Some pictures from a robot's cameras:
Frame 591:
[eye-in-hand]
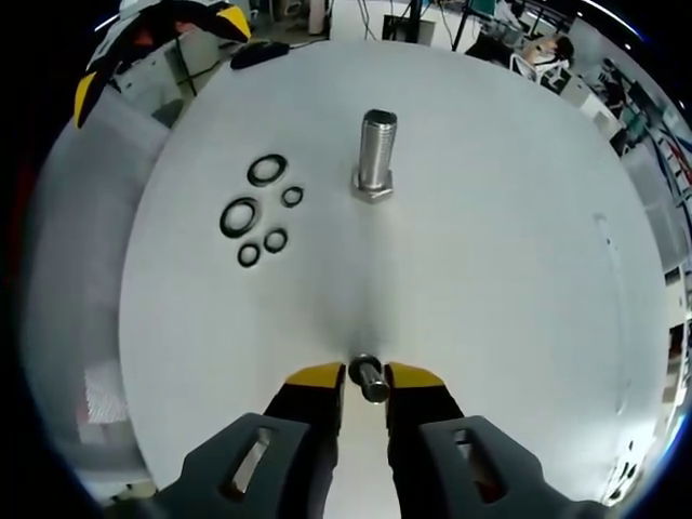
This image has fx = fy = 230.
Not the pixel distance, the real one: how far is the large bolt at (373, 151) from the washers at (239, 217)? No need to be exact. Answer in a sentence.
The distance from the large bolt at (373, 151) to the washers at (239, 217) is 11 cm.
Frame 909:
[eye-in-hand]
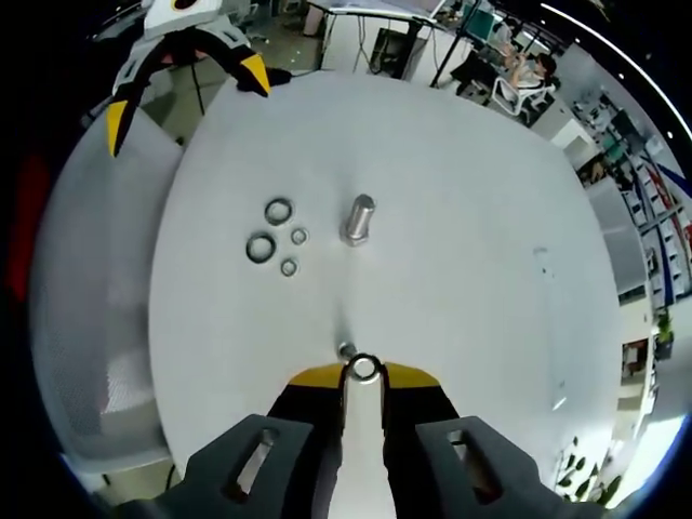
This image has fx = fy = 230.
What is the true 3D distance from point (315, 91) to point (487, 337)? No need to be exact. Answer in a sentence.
The direct distance between point (315, 91) and point (487, 337) works out to 50 cm.
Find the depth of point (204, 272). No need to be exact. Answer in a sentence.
The estimated depth of point (204, 272) from the camera is 21 cm.
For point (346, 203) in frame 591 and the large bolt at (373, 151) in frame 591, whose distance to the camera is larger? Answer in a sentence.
Comparing point (346, 203) in frame 591 with the large bolt at (373, 151) in frame 591, the object at greater depth is point (346, 203) in frame 591.
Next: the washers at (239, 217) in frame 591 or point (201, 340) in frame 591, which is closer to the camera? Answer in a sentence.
Comparing the washers at (239, 217) in frame 591 with point (201, 340) in frame 591, the nearer to the camera is point (201, 340) in frame 591.
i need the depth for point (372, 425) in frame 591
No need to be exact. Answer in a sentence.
Relative to the camera, point (372, 425) in frame 591 sits at a depth of 11 cm.
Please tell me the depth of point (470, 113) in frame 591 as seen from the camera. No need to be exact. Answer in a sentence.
Point (470, 113) in frame 591 sits 21 cm from the camera.
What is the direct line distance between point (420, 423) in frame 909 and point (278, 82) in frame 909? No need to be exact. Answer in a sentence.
Point (420, 423) in frame 909 and point (278, 82) in frame 909 are 52 cm apart.
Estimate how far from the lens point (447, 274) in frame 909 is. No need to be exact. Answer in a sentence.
The camera is separated from point (447, 274) in frame 909 by 26 cm.
